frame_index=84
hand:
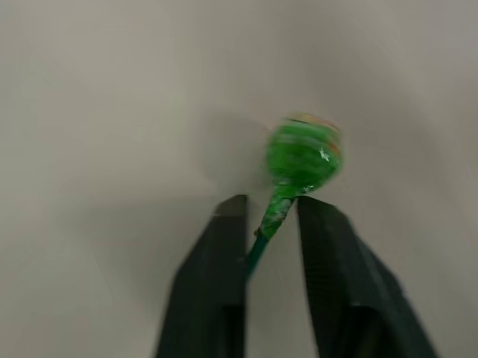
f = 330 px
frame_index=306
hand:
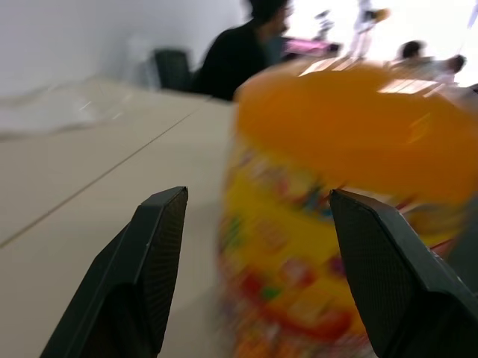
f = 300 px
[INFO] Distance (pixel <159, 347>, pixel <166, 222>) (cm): 3
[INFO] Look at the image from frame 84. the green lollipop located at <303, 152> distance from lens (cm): 9
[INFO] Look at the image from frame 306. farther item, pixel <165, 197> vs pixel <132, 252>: pixel <165, 197>
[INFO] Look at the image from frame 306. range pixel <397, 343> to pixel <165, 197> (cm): 7
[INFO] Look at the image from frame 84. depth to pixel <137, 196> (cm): 9
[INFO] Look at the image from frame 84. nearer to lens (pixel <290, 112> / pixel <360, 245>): pixel <360, 245>
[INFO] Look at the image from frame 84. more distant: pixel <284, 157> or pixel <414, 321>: pixel <284, 157>
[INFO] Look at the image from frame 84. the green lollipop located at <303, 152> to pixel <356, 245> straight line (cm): 3
